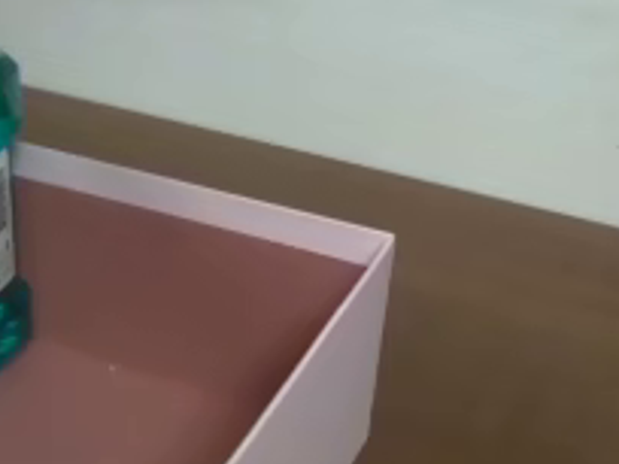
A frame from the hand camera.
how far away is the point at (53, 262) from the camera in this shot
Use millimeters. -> 411 millimeters from the camera.
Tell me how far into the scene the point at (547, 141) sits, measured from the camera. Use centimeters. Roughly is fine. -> About 61 centimeters from the camera.
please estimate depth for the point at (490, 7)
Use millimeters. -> The camera is 588 millimeters from the point at (490, 7).
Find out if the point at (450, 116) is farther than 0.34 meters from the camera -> Yes
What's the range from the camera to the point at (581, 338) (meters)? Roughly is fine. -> Estimated at 0.48 meters.
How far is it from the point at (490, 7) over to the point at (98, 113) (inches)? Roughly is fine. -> approx 11 inches
